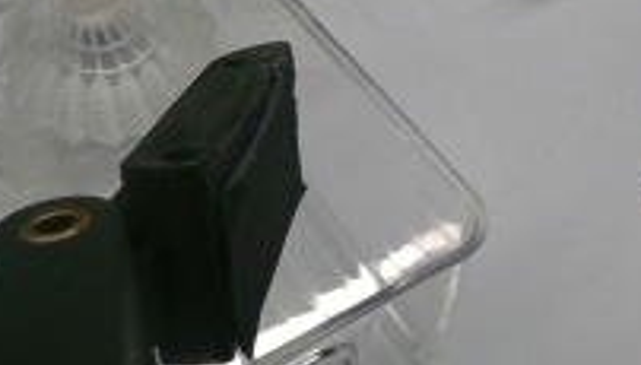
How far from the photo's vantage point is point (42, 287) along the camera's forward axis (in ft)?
0.225

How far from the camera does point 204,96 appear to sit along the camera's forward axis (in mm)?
93

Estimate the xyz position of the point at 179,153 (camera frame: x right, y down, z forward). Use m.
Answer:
(-0.015, -0.003, 0.080)

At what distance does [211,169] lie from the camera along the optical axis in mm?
77

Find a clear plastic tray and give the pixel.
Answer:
[401, 172]

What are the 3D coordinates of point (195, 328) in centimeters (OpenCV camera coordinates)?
(-1.4, 1.7, 8.4)

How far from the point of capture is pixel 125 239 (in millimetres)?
75

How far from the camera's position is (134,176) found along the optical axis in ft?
0.257

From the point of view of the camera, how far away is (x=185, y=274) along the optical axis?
8.1cm

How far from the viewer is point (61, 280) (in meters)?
0.069

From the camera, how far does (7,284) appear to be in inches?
2.74
